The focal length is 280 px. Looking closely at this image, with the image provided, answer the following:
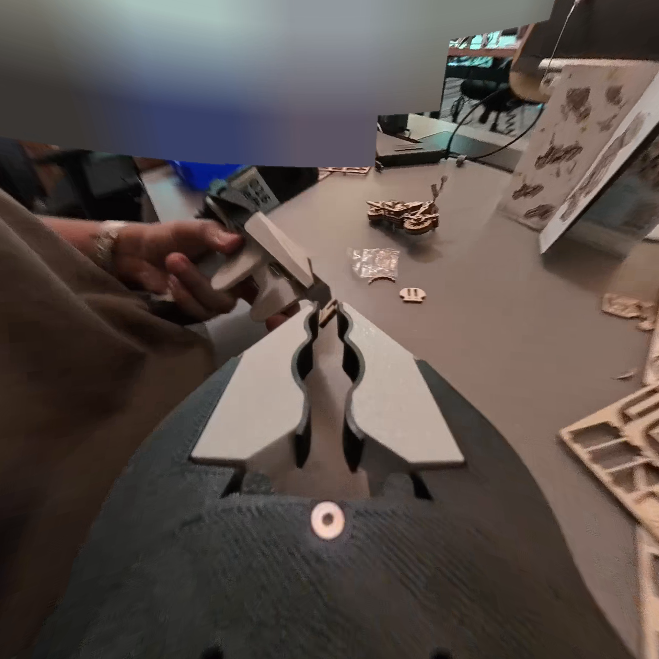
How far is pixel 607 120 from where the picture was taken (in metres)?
0.298

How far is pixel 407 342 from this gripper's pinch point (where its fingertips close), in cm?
14.4

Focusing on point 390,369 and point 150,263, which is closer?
point 390,369

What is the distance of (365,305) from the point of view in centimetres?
31.1

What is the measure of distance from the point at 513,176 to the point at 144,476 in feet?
1.672

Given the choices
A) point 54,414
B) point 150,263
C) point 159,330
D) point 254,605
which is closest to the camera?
point 254,605

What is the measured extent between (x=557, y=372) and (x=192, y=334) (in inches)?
12.62

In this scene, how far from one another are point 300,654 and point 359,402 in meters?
0.049

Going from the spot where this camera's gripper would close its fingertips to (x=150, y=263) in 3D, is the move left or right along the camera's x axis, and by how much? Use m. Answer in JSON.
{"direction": "left", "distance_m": 0.157}

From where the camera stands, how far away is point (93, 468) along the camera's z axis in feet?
0.467

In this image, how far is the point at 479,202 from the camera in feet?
1.451

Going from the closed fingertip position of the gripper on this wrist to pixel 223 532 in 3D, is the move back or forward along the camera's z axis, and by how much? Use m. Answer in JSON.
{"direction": "back", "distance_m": 0.104}

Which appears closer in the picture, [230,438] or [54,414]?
[230,438]

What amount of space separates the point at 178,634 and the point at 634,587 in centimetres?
23.7

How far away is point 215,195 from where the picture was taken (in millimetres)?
194

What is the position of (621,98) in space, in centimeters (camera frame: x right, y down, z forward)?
(30.2, -23.8, 28.5)

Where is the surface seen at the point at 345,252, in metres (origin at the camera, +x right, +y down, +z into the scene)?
(0.022, -0.107, 0.381)

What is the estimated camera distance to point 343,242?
0.399 metres

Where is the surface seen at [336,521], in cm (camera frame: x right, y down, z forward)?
(0.1, 3.6, 5.2)

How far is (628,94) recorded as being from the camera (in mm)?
281

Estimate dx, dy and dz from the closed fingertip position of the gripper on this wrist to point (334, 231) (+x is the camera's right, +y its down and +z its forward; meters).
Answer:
(0.008, -0.135, 0.267)

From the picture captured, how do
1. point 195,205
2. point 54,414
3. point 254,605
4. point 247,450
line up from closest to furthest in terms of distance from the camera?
point 254,605 < point 247,450 < point 54,414 < point 195,205

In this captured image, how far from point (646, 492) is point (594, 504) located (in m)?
0.031

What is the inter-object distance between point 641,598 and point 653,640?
0.65 inches

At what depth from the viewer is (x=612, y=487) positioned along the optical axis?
174 millimetres

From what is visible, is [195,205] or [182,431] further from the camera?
[195,205]

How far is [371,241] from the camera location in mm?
394
